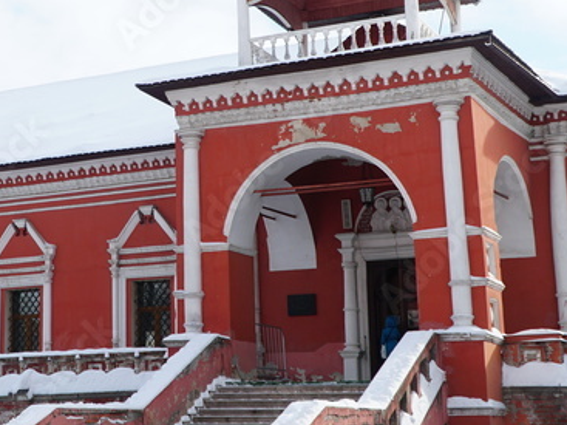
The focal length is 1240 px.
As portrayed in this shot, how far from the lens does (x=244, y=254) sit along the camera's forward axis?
18.3 metres

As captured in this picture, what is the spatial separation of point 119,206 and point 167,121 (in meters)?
1.87

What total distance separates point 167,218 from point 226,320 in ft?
14.3

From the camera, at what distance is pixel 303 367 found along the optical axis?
19.8 m

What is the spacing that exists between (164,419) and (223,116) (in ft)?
15.8

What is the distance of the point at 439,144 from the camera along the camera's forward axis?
54.8 ft

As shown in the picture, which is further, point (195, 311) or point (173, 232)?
point (173, 232)

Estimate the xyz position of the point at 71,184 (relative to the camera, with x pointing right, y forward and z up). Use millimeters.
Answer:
(-3839, 22325, 491)

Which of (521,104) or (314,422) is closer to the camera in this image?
(314,422)

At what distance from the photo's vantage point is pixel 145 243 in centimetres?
2162

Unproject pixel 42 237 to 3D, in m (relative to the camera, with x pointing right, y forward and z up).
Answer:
(-4.41, 22.48, -0.47)

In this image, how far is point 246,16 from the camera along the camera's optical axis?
1837cm

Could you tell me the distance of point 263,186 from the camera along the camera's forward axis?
18.3 meters

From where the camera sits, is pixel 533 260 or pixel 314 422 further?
pixel 533 260

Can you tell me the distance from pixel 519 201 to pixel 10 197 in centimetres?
930

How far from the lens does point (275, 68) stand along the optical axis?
1739 centimetres

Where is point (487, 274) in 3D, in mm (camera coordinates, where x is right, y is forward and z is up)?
(2563, 16422, -771)

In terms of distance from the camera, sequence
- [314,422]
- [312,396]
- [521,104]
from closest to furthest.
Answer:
[314,422] < [312,396] < [521,104]

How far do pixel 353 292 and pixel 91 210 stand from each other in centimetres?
519

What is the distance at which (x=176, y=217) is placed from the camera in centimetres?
2130

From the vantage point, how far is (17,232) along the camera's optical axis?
74.4 ft

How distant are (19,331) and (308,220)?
6.18 metres

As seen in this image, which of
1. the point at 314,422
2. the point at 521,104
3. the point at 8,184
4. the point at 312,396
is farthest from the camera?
the point at 8,184
